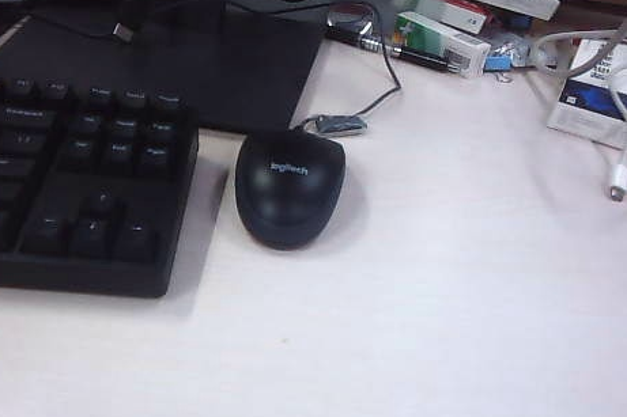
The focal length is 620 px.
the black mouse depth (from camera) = 32cm
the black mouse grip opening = 6cm
